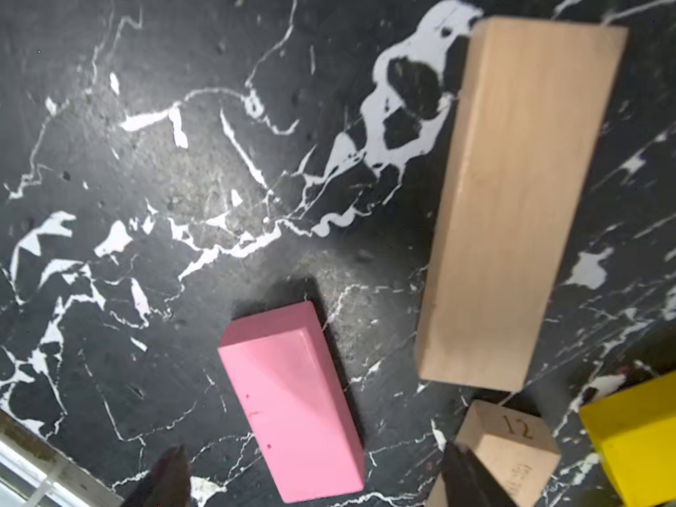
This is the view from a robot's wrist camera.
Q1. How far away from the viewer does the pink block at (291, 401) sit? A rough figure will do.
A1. About 13 centimetres

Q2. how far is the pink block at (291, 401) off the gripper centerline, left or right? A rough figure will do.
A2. Left 1 centimetre

